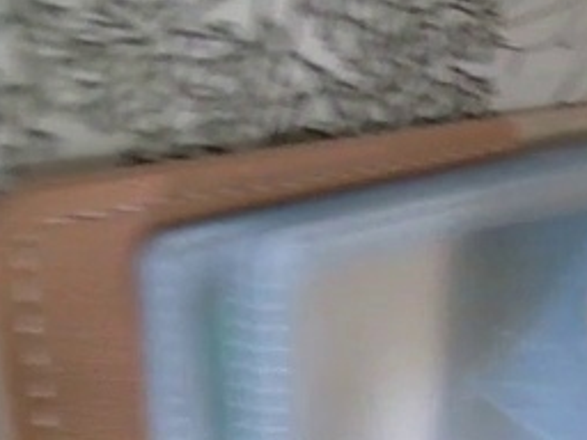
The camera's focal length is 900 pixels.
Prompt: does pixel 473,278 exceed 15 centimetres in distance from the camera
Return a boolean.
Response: False

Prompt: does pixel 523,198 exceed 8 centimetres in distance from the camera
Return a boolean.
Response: True

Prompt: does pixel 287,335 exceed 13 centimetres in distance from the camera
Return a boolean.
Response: False

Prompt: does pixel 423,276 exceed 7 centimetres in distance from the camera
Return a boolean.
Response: True

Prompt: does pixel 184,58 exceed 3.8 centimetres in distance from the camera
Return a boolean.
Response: True

